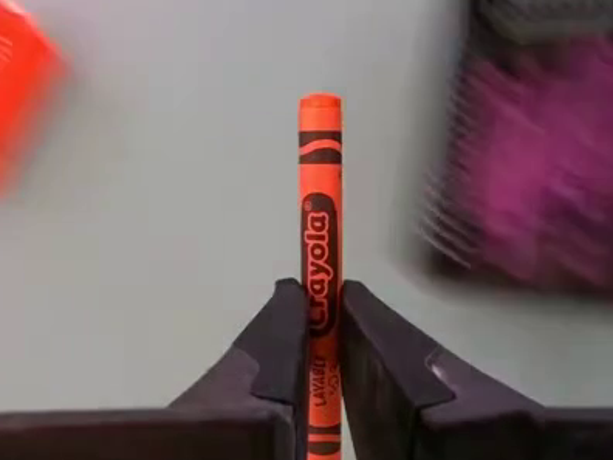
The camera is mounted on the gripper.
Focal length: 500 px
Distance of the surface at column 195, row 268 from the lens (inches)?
11.1
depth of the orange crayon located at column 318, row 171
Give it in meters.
0.098
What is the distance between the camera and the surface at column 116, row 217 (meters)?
0.307
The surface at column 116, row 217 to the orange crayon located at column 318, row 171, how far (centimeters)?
24.2
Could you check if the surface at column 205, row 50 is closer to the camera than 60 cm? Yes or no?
yes
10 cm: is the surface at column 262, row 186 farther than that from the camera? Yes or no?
yes
